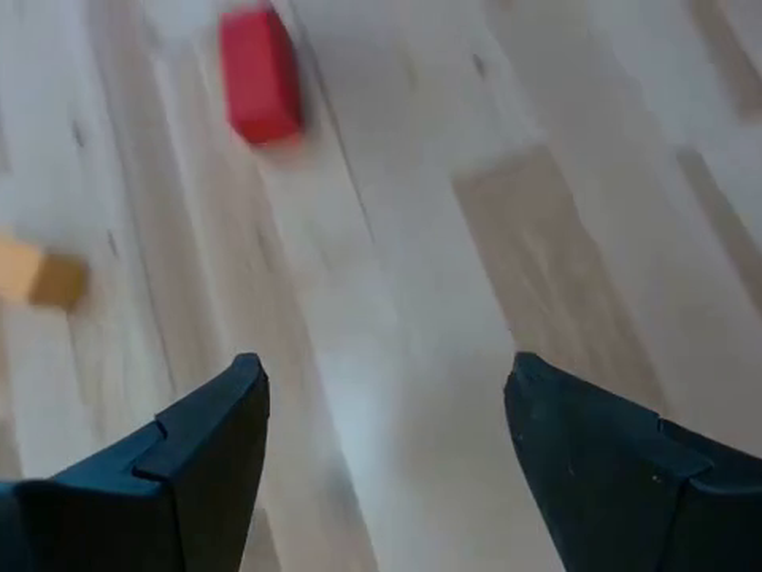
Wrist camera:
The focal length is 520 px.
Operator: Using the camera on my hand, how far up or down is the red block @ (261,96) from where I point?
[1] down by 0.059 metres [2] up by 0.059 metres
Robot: [2]
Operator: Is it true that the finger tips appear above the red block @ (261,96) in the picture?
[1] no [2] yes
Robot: [1]
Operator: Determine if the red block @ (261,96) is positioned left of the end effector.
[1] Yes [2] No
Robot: [1]
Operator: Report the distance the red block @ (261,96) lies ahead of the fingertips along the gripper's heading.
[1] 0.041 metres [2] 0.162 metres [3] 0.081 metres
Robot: [2]
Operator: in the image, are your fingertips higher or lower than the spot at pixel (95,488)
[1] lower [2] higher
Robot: [2]
